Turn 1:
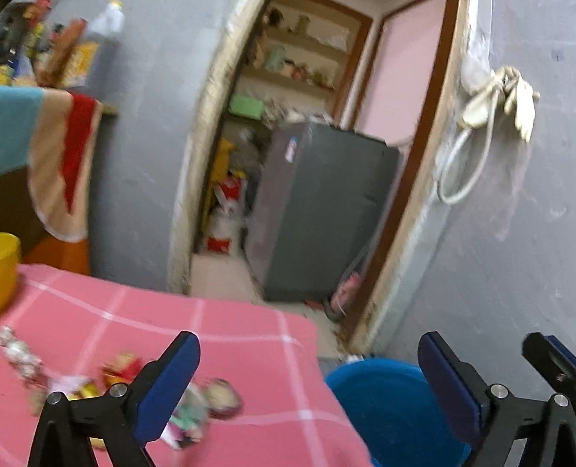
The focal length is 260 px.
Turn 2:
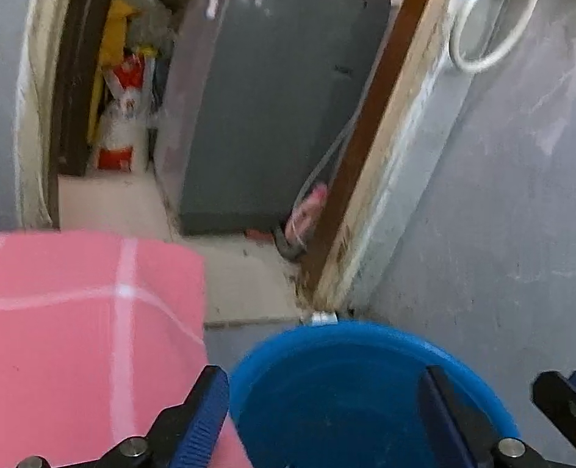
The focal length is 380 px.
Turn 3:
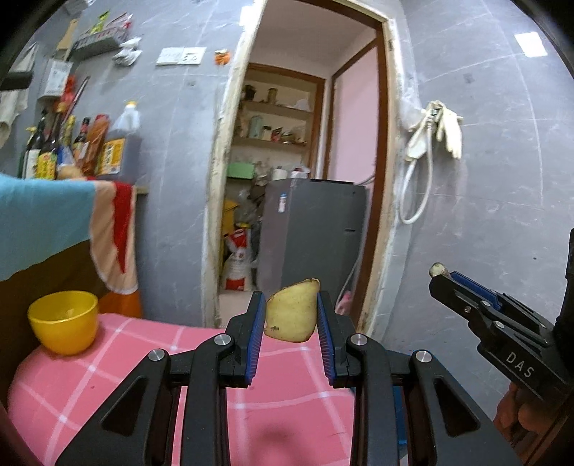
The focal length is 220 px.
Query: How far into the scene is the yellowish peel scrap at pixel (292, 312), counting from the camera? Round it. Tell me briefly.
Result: I'd estimate 11 cm.
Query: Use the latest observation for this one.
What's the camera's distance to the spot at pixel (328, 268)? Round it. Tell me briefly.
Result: 127 cm, roughly.
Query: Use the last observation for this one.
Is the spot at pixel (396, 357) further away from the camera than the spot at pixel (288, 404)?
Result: No.
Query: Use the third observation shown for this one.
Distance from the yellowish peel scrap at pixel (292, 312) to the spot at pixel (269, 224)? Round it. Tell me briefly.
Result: Estimated: 130 cm.
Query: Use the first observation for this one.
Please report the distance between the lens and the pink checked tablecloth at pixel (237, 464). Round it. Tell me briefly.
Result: I'd say 13 cm.
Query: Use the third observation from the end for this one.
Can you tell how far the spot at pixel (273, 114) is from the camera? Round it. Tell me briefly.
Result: Looks like 169 cm.
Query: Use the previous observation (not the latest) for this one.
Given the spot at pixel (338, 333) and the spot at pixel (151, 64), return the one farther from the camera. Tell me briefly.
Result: I'd go with the spot at pixel (151, 64).
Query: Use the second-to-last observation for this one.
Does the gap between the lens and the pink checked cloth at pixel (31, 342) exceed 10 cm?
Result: Yes.
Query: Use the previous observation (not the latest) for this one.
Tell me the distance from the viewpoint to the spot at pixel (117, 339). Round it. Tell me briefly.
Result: That's 16 cm.
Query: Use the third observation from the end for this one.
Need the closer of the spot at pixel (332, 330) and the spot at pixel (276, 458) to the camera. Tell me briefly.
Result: The spot at pixel (276, 458) is closer.
